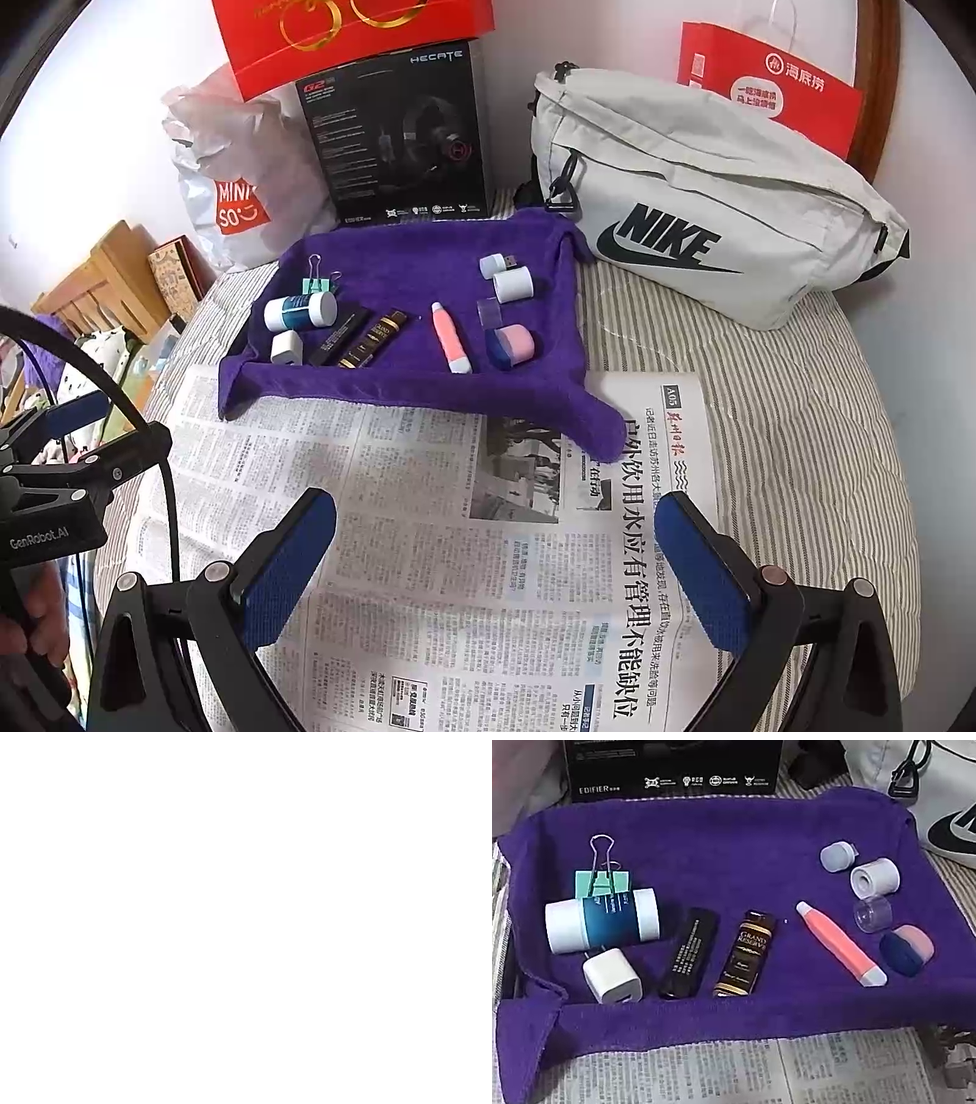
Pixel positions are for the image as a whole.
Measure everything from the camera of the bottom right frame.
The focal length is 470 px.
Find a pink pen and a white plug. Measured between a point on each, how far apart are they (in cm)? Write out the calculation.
Pink pen: at (840, 943), depth ≈ 31.8 cm
White plug: at (613, 978), depth ≈ 28.4 cm
Gap in the image plane ≈ 15.7 cm
Depth gap = 31.8 − 28.4 = 3.4 cm
Distance = √(gap in the image plane² + depth gap²) = √(15.7² + 3.4²) = 16.1 cm
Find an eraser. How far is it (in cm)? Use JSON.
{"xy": [906, 948], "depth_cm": 30.9}
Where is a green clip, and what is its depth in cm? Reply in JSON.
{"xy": [603, 879], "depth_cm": 34.4}
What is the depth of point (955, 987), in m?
0.271
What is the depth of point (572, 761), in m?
0.397
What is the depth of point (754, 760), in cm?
41.7
